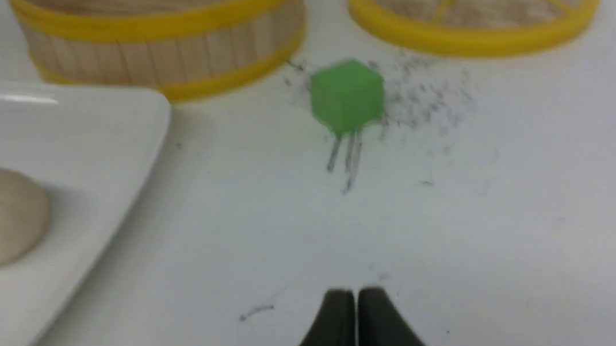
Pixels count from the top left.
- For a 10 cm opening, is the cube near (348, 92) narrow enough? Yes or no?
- yes
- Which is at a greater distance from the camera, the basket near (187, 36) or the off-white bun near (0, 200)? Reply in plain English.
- Looking at the basket near (187, 36) and the off-white bun near (0, 200), the one further back is the basket.
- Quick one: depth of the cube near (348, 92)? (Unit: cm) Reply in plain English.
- Measured from the camera, the cube near (348, 92) is 31.3 cm away.
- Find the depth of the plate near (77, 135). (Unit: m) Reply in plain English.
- The z-distance from the camera to the plate near (77, 135) is 0.333 m.
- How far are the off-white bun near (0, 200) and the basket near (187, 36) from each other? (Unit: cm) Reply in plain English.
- The vector from the off-white bun near (0, 200) to the basket near (187, 36) has a length of 15.2 cm.
